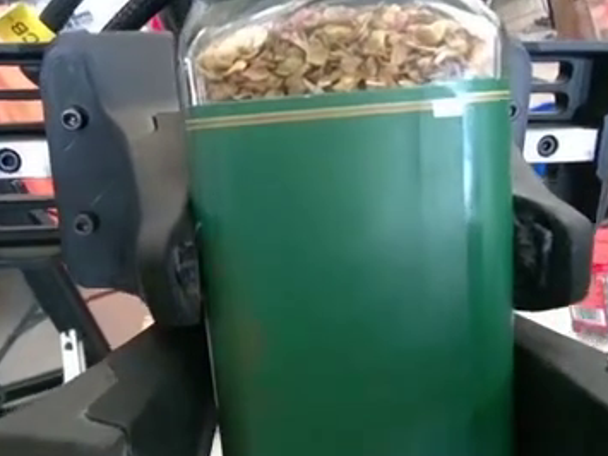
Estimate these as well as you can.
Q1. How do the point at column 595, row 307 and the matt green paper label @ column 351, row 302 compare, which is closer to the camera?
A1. the matt green paper label @ column 351, row 302

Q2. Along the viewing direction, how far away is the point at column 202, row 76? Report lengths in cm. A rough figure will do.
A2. 7 centimetres

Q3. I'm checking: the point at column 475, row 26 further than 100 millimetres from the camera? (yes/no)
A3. no

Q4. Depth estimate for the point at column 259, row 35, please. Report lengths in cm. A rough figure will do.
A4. 7 centimetres

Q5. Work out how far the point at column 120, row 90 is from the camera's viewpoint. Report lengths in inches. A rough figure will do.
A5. 4 inches

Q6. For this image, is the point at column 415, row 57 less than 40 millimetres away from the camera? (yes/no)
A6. no

